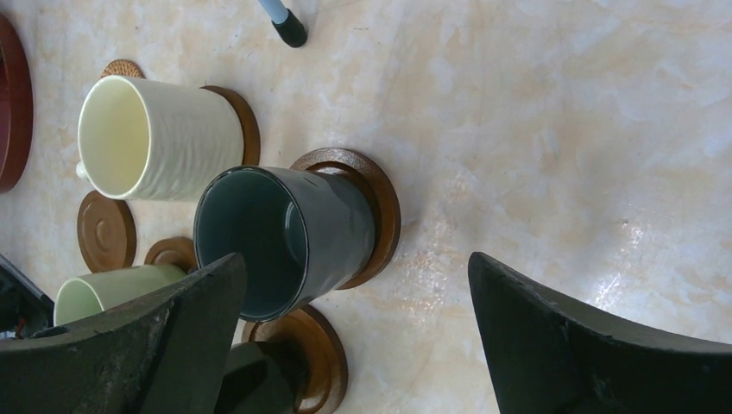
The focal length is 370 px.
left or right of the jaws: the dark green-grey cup Easy: left.
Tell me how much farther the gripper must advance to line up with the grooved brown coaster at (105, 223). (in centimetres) 19.4 centimeters forward.
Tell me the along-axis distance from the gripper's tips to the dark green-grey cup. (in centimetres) That'd be 10.1 centimeters.
